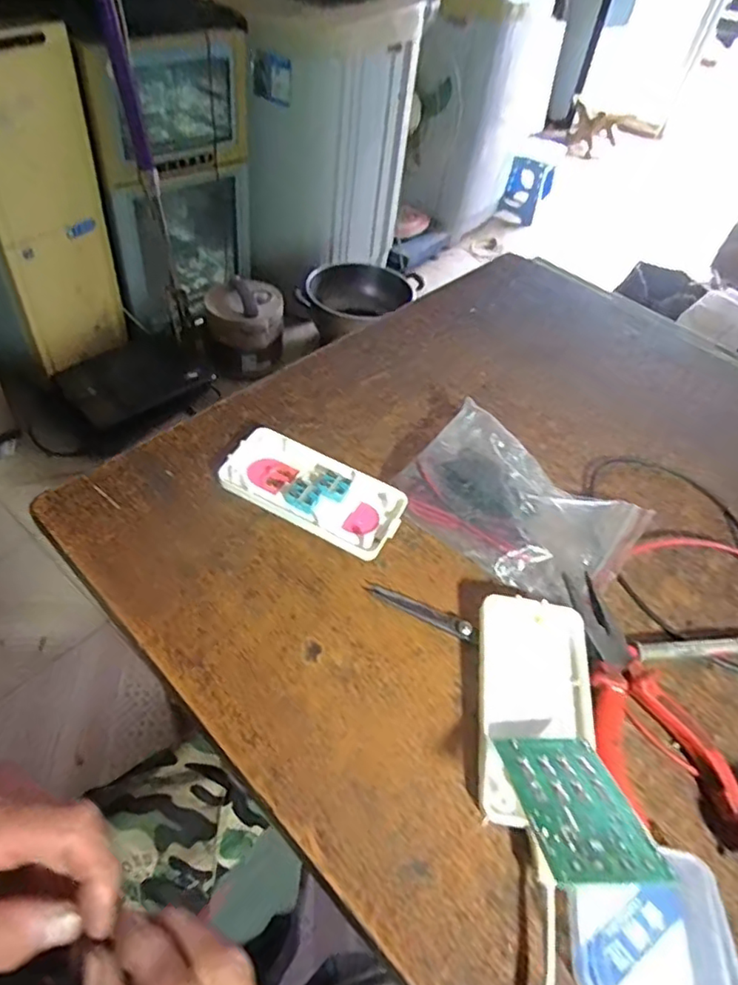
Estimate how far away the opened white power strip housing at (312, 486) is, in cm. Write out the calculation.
Opposite edges: (233, 450), (394, 533)
Physical size ≈ 13.1 cm
Apparent size = √((394 - 233)² + (533 - 450)²) = 181 px
Focal length ≈ 590 px
Depth = focal length × physical size / apparent size = 590 × 13.1 / 181 = 42.7 cm
